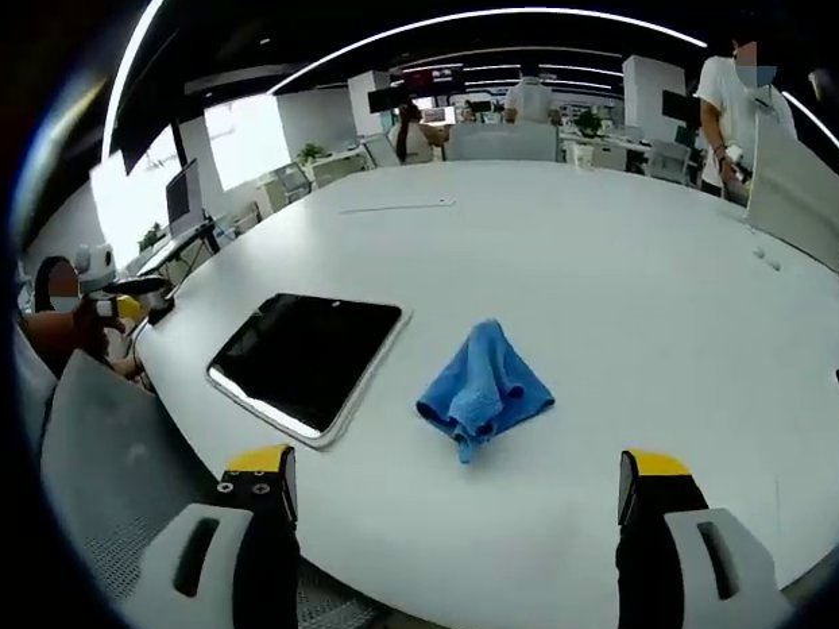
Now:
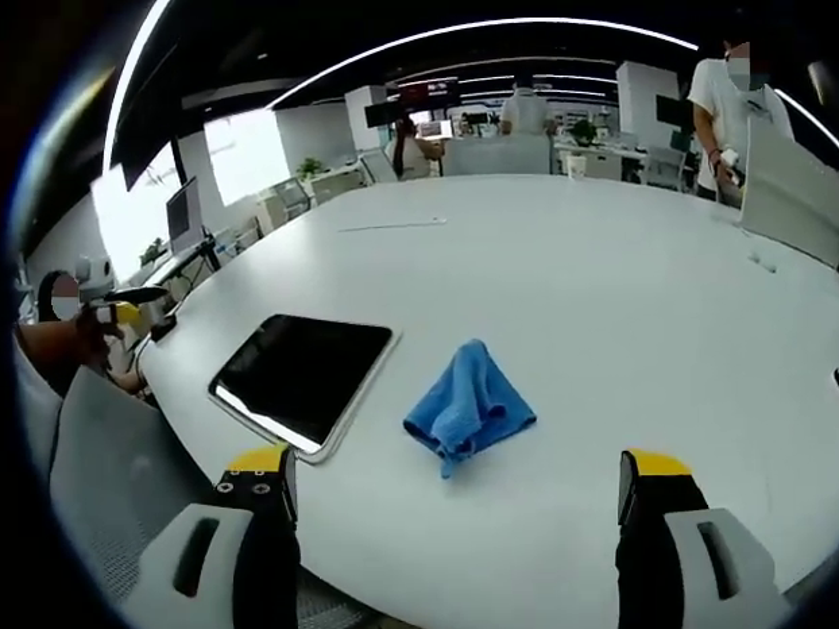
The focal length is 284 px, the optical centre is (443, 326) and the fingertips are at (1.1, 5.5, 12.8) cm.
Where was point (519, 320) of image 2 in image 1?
[532, 302]
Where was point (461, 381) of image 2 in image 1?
[479, 360]
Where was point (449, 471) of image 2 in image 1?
[469, 455]
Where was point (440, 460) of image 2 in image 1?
[456, 444]
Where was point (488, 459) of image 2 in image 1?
[506, 443]
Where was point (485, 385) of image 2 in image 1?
[503, 364]
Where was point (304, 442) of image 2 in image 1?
[306, 429]
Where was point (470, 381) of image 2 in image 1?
[487, 360]
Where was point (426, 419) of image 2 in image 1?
[442, 399]
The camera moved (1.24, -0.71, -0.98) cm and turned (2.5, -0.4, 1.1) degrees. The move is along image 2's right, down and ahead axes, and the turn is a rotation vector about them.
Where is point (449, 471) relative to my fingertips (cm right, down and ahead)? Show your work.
Match in image 1: (469, 455)
Lens distortion: small
Without the rotation = (469, 455) rotated by (-2.5, 0.4, -1.1) degrees = (474, 470)
Parallax in x = 474 − 449 = 25 px
Pixels from centre = 474 − 443 = 31 px
Depth = (focal length × move right − pixels from centre × move ahead) / parallax = (284 × 1.24 − 31 × (-0.98)) / 25 = (352.16 − (-30.38)) / 25 = 382.54 / 25 = 15.3 cm
Right of the camera ≈ 0.4 cm
Down from the camera ≈ 8.6 cm
Offset = (right, down, depth) − fingertips = (0.4, 8.6, 15.3) − (1.1, 5.5, 12.8) = (-0.7, 3.1, 2.5) cm
If I closed now, would that point be between the fingertips? no
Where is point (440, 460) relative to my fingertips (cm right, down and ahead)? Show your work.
Match in image 1: (456, 444)
Lens distortion: small
Without the rotation = (456, 444) rotated by (-2.5, 0.4, -1.1) degrees = (461, 459)
Parallax in x = 461 − 440 = 21 px
Pixels from centre = 461 − 443 = 18 px
Depth = (focal length × move right − pixels from centre × move ahead) / parallax = (284 × 1.24 − 18 × (-0.98)) / 21 = (352.16 − (-17.64)) / 21 = 369.8 / 21 = 17.6 cm
Right of the camera ≈ -0.2 cm
Down from the camera ≈ 9.1 cm
Offset = (right, down, depth) − fingertips = (-0.2, 9.1, 17.6) − (1.1, 5.5, 12.8) = (-1.3, 3.6, 4.8) cm
If I closed now, would that point be between the fingertips? no
